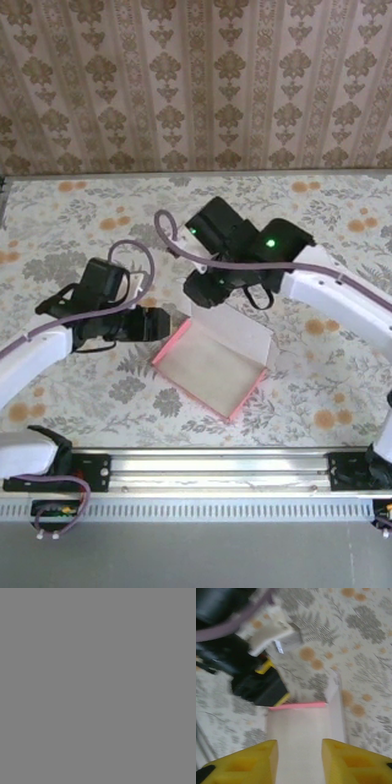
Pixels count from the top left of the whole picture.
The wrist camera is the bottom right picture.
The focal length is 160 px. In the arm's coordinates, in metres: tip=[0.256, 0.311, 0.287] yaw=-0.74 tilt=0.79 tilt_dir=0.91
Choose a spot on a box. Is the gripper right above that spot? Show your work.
Box: at (297, 730)
Spot straight below the gripper: (310, 744)
Gap right in the picture ≈ -0.028 m
Gap up in the picture ≈ 0.030 m
Picture right, in the arm's axes = (cos(yaw), sin(yaw)) = (cos(-0.74), sin(-0.74)) = (0.738, -0.674)
Picture up, in the arm's axes = (-sin(yaw), cos(yaw)) = (0.674, 0.738)
Move = gap right · picture right + gap up · picture up = -0.028 · (0.738, -0.674) + 0.030 · (0.674, 0.738) = (0.000, 0.041) m
New position = tip + move = (0.256, 0.311) + (0.000, 0.041) = (0.256, 0.352) m
Distance to move = √(0.000² + 0.041²) = 0.041 m
Lined up (within 0.02 m)? 0.041 ≥ 0.02, so no
